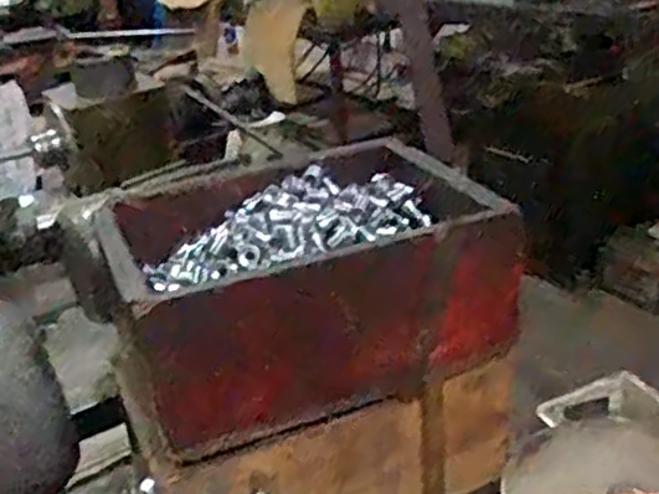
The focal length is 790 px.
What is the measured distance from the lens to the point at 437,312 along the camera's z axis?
28.17 inches

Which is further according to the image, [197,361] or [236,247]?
[236,247]

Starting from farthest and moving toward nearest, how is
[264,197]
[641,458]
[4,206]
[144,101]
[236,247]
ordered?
[144,101], [4,206], [264,197], [236,247], [641,458]

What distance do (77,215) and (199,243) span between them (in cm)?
29.4

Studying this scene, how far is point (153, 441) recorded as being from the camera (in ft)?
2.187

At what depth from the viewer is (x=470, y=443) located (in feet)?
2.680

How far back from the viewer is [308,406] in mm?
710

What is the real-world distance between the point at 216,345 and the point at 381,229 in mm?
207

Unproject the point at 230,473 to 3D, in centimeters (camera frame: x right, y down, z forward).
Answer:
(-8.7, 19.9, 69.1)

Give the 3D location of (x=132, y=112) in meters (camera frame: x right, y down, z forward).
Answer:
(-0.344, -0.235, 1.370)

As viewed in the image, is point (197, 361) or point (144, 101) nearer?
point (197, 361)

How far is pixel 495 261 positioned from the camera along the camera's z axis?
0.714 metres

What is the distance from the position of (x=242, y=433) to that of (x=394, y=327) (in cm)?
16.4

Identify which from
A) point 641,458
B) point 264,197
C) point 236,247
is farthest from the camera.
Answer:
point 264,197

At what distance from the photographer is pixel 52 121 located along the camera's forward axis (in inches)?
51.99

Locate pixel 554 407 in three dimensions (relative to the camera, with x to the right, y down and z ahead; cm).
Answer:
(24.4, 17.5, 87.9)

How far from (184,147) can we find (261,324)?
0.793m

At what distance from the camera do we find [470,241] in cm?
69.3

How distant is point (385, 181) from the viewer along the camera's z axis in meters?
0.855

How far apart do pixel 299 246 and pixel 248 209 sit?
0.112 m

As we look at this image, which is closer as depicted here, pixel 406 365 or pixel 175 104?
pixel 406 365

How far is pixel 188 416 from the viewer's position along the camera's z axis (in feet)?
2.215

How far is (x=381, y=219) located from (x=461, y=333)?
142mm
